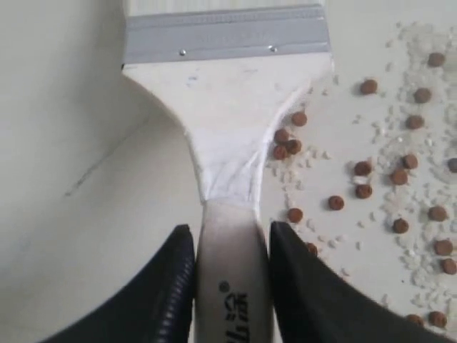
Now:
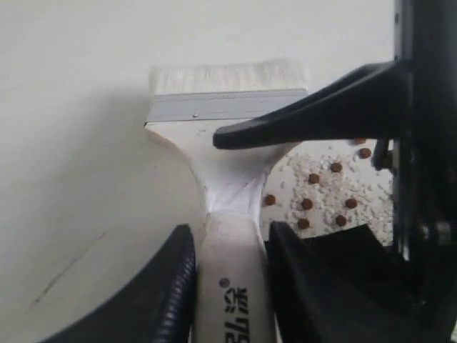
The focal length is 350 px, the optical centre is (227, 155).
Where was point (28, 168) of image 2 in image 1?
[54, 34]
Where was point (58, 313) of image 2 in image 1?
[91, 210]
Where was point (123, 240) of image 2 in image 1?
[169, 130]
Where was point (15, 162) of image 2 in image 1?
[39, 26]
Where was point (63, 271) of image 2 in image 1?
[98, 162]
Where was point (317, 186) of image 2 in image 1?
[438, 72]
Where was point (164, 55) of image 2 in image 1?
out of view
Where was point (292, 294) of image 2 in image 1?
on the gripper
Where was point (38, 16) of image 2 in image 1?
out of view
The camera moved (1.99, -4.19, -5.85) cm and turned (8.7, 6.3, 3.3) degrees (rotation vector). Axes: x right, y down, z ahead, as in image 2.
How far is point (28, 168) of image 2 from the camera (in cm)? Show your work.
Match in image 1: (54, 34)
Lens distortion: small
With the camera's turn undone = (54, 34) rotated by (-8.7, -6.3, -3.3) degrees = (6, 97)
Shift in y = 97 - 168 = -71 px
Pixels from centre = 97 - 155 = -58 px
Depth = (focal length · move down - pixels from centre · move ahead) / shift = (350 · (-4.19) - (-58) · (-5.85)) / (-71) = (-1466.5 - 339.3) / (-71) = -1805.8 / (-71) = 25.4 cm
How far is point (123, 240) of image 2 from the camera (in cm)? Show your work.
Match in image 1: (169, 130)
Lens distortion: small
With the camera's turn undone = (169, 130) rotated by (-8.7, -6.3, -3.3) degrees = (129, 188)
Shift in y = 188 - 240 = -52 px
Pixels from centre = 188 - 155 = 33 px
Depth = (focal length · move down - pixels from centre · move ahead) / shift = (350 · (-4.19) - 33 · (-5.85)) / (-52) = (-1466.5 - (-193.05)) / (-52) = -1273.45 / (-52) = 24.5 cm
